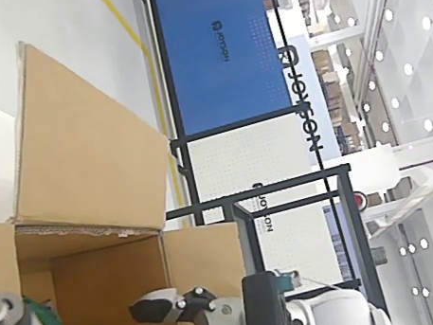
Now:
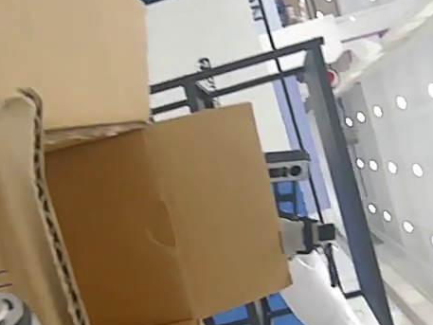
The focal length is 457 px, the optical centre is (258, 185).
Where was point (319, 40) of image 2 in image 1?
[350, 166]
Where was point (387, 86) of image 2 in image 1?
out of view
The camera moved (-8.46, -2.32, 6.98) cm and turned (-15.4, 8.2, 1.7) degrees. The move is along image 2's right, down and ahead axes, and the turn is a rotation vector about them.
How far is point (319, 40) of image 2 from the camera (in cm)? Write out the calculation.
Same point in image 1: (350, 166)
Lens distortion: small
Corrected for the turn = (350, 166) rotated by (15.4, -8.2, -1.7) degrees = (283, 38)
Disparity in x = 283 − 319 = -36 px
Pixels from centre = 283 − 258 = 25 px
Depth = (focal length × move right − pixels from centre × move ahead) / disparity = (457 × (-8.46) − 25 × 6.98) / (-36) = (-3866.22 − 174.5) / (-36) = -4040.72 / (-36) = 112.2 cm
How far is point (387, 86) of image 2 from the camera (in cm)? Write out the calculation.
Same point in image 1: out of view, so can't triangulate
Depth by eye ≈ 649.1 cm
